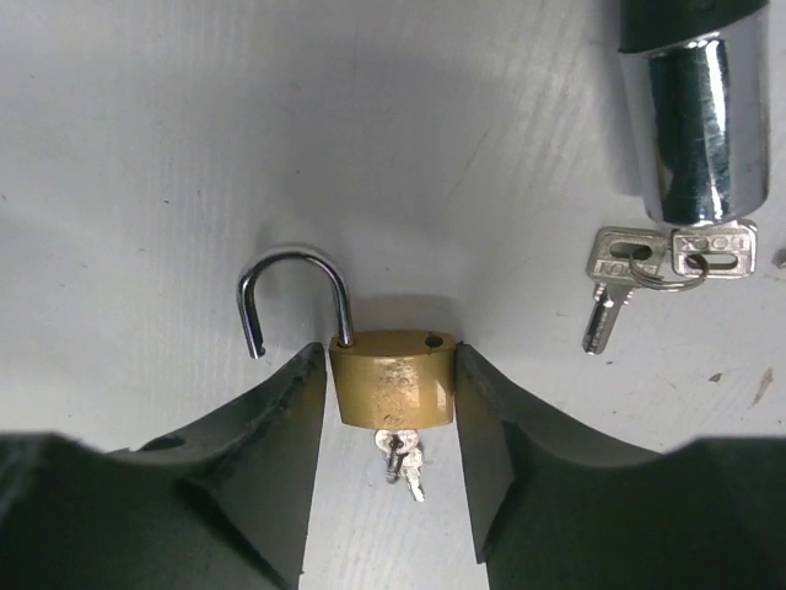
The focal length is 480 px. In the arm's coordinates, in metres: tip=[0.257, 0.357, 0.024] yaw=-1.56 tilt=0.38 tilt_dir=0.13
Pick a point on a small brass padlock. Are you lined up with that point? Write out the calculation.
Small brass padlock: at (391, 374)
Spot straight below the gripper: (390, 354)
Error right in the image ≈ 0.001 m
Error up in the image ≈ 0.002 m
Image right, in the arm's axes = (cos(yaw), sin(yaw)) = (cos(-1.56), sin(-1.56)) = (0.011, -1.000)
Image up, in the arm's axes = (-sin(yaw), cos(yaw)) = (1.000, 0.011)
Move = error right · image right + error up · image up = 0.001 · (0.011, -1.000) + 0.002 · (1.000, 0.011) = (0.002, -0.001) m
Target = tip + move = (0.257, 0.357) + (0.002, -0.001) = (0.259, 0.356) m
Length of the move = √(0.002² + (-0.001)²) = 0.002 m
Lined up (within 0.02 m)? 0.002 < 0.02, so yes
